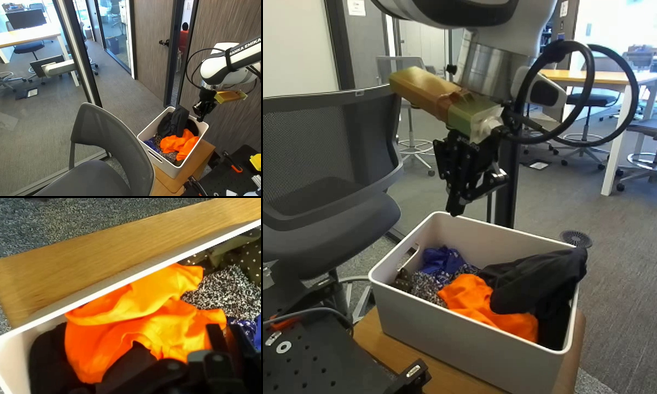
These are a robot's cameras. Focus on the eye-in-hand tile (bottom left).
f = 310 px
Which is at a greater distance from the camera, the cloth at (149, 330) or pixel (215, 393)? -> The cloth at (149, 330).
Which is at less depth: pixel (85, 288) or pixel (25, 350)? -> Pixel (25, 350).
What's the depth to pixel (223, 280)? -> 447 millimeters.
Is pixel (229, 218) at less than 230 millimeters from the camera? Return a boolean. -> False
